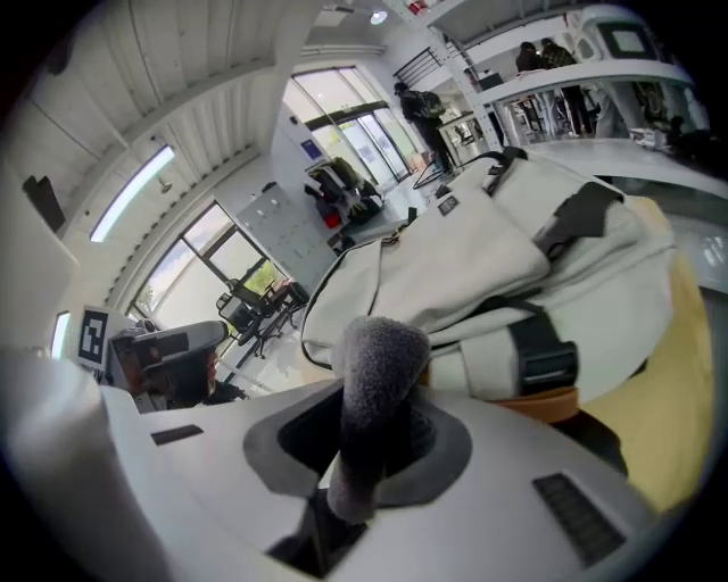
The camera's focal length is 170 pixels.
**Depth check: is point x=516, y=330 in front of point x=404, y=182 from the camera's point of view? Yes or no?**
Yes

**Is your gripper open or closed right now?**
It looks closed.

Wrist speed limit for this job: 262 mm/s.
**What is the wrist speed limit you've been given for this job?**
262 mm/s

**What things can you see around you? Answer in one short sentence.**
I can see a pale bag with black straps, an office chair, clothes hanging up, windows, a ceiling light and a few people.

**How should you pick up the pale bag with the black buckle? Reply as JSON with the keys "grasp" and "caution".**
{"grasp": "take hold of a sturdy strap or handle and lift slowly", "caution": "keep loose straps from snagging and don't pull on the buckle"}

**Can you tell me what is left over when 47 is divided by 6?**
5

